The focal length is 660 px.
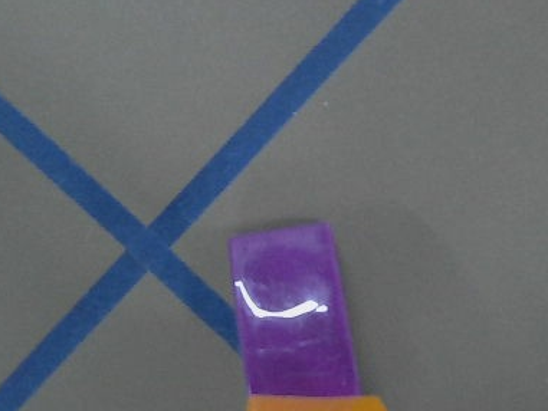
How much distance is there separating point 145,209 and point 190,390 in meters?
0.061

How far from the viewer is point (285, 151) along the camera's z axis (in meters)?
0.213

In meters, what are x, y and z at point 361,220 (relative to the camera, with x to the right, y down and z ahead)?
(0.028, 0.005, 0.213)

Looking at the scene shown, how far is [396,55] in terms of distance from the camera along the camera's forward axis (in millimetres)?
211

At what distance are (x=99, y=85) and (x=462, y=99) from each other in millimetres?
115

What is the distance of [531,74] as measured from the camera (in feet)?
0.689

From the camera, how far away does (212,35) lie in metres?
0.213

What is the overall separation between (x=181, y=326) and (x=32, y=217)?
0.199ft

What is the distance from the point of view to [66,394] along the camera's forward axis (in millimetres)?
217

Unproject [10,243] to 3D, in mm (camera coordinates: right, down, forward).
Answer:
(-87, 13, 217)

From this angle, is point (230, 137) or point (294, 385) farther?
point (230, 137)

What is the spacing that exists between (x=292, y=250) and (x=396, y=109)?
0.190ft

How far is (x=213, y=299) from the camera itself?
0.215 m

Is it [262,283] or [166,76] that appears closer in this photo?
[262,283]

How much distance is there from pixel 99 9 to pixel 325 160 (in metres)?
0.087

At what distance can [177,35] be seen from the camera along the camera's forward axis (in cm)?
21.4

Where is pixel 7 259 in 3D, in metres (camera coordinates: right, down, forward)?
(-0.088, 0.018, 0.217)

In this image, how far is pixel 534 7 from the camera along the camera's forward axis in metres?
0.210

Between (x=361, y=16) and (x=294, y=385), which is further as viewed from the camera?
(x=361, y=16)

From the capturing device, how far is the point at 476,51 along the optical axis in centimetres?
21.0

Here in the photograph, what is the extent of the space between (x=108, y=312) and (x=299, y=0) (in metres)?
0.117
